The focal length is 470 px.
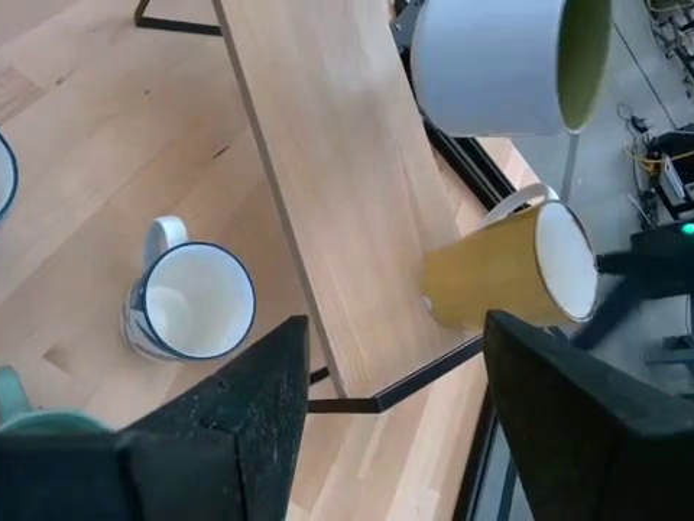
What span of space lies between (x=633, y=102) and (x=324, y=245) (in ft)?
15.439

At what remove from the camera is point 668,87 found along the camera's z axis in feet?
15.453

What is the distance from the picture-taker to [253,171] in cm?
51.1

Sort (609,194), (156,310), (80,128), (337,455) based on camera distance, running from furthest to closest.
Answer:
(609,194) > (337,455) > (80,128) > (156,310)

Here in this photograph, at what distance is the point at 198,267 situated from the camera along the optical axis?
33.9cm

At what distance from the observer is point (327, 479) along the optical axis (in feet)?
1.555

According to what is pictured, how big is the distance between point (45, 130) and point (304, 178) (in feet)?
0.736

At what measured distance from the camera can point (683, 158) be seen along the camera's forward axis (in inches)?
150.17

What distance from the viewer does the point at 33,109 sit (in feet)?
1.275

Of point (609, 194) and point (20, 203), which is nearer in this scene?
point (20, 203)

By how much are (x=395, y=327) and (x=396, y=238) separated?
8.0cm

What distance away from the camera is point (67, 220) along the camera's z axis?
383mm

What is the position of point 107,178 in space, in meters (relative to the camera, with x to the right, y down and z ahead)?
(-0.211, -0.072, 0.412)

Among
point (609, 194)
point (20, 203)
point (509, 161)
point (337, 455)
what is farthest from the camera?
point (609, 194)

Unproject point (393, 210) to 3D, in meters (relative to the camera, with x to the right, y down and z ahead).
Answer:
(0.042, -0.044, 0.421)

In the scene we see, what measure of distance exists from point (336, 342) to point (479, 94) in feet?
0.627

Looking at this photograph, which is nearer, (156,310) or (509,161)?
(156,310)

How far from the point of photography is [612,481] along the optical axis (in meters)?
0.062

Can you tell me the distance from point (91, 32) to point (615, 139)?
13.229ft

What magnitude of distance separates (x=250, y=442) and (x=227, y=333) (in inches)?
11.33

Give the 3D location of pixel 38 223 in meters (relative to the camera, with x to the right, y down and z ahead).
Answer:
(-0.244, -0.029, 0.368)

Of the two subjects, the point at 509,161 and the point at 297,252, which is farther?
the point at 509,161

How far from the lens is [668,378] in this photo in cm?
313.9
